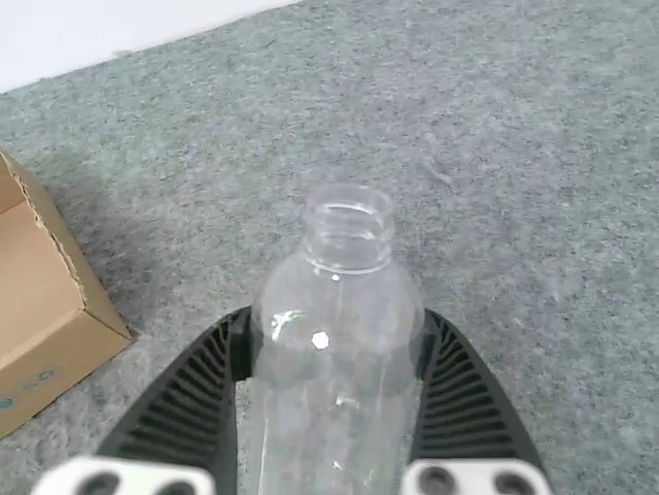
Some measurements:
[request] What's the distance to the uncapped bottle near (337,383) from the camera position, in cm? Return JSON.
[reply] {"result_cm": 12.9}
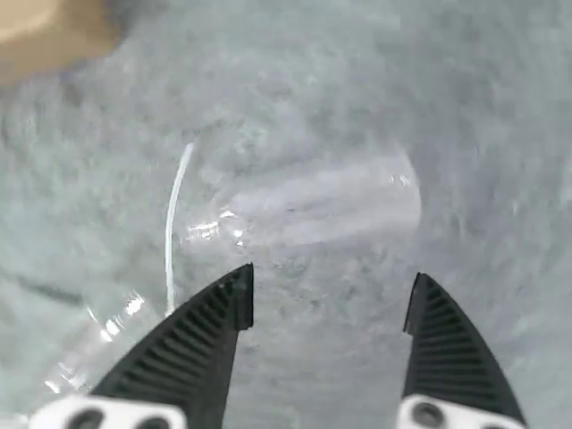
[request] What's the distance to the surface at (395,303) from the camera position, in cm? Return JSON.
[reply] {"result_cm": 22.6}
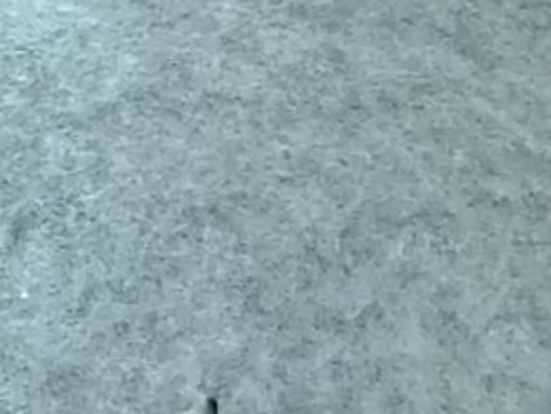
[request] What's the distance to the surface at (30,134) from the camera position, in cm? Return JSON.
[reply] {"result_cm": 20.8}
